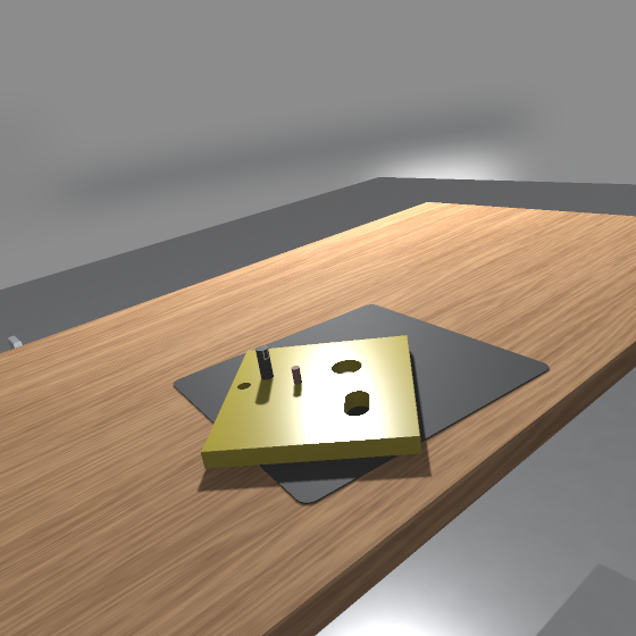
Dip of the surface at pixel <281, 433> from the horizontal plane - 0 degrees
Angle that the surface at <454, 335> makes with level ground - 3 degrees
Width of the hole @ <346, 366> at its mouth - 3 centimetres
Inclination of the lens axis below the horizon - 22 degrees
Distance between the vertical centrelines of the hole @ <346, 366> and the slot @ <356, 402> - 7 centimetres
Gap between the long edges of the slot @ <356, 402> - 2 centimetres
